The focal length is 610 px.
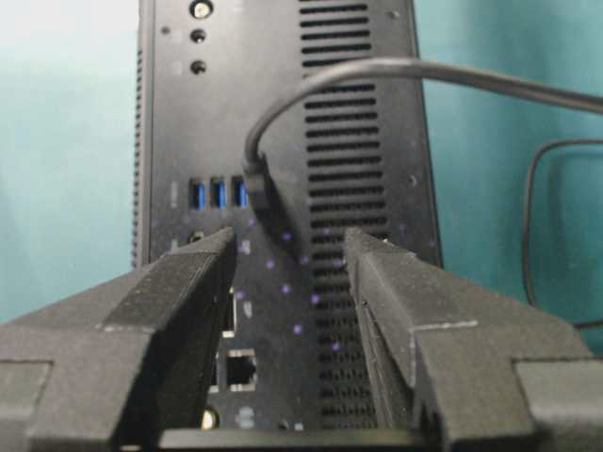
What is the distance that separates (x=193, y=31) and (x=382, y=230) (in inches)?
4.43

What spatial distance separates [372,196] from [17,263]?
26.1 cm

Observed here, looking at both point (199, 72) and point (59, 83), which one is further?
point (59, 83)

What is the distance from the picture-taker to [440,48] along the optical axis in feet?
1.372

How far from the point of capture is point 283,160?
235 millimetres

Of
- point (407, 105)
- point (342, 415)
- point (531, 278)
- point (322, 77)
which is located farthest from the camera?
point (531, 278)

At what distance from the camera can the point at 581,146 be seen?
40.0 centimetres

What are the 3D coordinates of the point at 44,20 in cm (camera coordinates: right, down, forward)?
(-17.6, -15.0, 42.6)

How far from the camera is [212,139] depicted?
9.35 inches

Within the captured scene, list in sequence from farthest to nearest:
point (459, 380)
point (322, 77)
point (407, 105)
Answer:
point (407, 105), point (322, 77), point (459, 380)

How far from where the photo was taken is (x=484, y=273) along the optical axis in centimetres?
38.0

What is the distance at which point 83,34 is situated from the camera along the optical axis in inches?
16.59

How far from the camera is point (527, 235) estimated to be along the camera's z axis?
0.385 meters

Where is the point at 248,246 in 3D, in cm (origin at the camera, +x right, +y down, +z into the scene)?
(-1.9, 0.4, 22.8)

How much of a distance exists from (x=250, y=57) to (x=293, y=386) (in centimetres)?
13.0

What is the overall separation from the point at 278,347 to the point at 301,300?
0.019m

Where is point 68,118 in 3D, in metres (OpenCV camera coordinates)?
(-0.154, -0.079, 0.409)

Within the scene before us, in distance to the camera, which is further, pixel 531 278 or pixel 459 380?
pixel 531 278

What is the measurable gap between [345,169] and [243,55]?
2.51 inches

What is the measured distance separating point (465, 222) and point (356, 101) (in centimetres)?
17.6

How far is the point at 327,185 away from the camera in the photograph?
23.2 centimetres

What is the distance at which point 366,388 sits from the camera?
21.5cm

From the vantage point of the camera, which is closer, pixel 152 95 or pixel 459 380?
pixel 459 380
